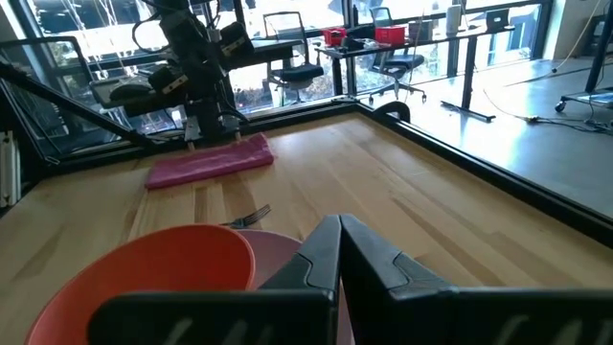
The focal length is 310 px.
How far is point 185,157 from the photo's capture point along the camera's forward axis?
25.66 inches

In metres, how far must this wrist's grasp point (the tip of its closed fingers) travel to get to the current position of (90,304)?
0.238

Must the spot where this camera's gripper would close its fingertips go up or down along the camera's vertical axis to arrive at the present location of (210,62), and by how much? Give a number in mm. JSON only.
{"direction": "up", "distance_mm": 212}

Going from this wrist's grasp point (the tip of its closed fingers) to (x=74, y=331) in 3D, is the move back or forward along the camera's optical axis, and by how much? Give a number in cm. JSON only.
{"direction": "forward", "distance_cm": 11.3}

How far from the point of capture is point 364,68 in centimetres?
392.9

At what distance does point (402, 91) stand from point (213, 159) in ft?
13.544

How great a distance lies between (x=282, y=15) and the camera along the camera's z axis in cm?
345.9

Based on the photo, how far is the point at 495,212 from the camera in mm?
388

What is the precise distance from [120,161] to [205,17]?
1.244 feet

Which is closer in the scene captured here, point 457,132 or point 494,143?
point 494,143

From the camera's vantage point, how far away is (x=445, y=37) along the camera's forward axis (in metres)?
2.657

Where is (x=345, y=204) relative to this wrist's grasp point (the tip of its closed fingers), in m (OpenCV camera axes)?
(0.038, 0.024, 0.334)

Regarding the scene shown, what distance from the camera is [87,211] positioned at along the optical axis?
512mm

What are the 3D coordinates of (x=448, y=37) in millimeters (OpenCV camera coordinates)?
(1181, -1172, 2662)

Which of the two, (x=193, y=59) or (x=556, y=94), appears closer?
(x=193, y=59)

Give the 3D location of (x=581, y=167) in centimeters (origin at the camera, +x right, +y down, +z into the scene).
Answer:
(187.6, -4.9, 214.0)

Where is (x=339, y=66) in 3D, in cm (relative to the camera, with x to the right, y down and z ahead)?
(27.9, -106.6, 308.5)

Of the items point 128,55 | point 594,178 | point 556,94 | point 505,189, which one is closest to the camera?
point 505,189

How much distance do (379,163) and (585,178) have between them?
2.213 metres

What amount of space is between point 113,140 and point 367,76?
3.628m

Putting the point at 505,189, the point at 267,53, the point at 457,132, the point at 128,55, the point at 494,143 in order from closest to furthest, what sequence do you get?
1. the point at 505,189
2. the point at 267,53
3. the point at 494,143
4. the point at 457,132
5. the point at 128,55

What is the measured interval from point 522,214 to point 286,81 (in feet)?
10.413

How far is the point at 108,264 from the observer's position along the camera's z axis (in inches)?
10.10

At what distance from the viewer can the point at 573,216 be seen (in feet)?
1.134

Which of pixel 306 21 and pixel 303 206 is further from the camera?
pixel 306 21

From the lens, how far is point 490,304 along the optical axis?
3.5 centimetres

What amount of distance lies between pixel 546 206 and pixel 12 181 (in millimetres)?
859
